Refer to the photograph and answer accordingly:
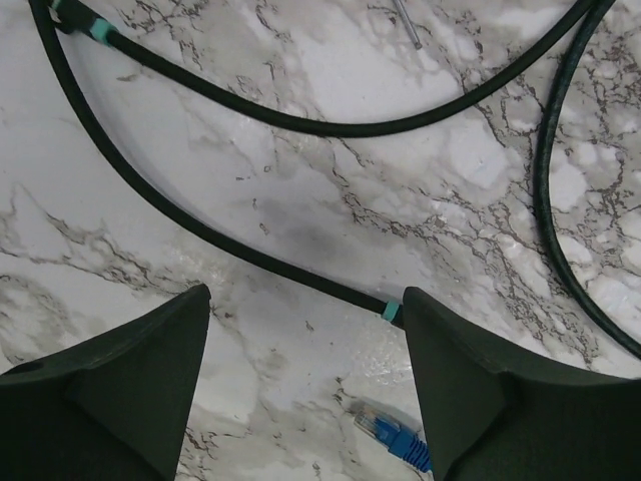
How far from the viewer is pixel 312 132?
181 mm

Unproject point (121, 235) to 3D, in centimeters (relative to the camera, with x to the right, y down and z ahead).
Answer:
(-9.8, -0.5, 19.0)

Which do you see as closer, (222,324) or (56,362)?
(56,362)

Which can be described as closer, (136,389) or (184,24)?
(136,389)

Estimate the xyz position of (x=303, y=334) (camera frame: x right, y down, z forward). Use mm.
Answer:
(-10, 45, 200)

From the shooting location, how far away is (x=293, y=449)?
212mm

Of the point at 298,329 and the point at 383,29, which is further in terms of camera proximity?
the point at 298,329

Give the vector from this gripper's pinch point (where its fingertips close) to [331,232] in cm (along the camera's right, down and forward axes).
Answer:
(1.0, -2.5, 4.1)

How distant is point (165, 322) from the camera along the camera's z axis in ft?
0.350

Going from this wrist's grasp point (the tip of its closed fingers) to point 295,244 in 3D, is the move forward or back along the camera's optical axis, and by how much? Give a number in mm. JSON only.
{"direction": "forward", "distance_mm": 42}

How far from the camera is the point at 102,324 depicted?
198 mm

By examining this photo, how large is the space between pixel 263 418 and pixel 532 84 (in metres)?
0.211

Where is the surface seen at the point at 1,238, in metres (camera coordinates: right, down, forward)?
(-0.158, -0.003, 0.190)

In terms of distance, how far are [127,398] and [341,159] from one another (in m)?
0.133

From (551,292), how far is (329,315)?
0.113m

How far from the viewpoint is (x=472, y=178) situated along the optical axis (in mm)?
186

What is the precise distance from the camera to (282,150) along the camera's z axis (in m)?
0.183

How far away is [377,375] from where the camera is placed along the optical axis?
20.4cm

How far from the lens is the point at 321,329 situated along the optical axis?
0.654ft

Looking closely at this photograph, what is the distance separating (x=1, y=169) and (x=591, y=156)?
0.918ft

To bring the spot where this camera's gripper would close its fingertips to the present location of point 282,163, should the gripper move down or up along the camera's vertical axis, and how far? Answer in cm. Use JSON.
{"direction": "up", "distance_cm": 5.7}

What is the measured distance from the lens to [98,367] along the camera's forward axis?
0.247ft

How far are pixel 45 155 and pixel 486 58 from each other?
209mm

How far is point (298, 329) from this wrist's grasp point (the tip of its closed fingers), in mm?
56

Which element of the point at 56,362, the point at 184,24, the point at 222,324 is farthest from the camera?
the point at 222,324

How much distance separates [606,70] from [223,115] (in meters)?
0.176

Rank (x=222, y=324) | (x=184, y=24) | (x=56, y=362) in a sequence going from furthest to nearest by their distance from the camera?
1. (x=222, y=324)
2. (x=184, y=24)
3. (x=56, y=362)
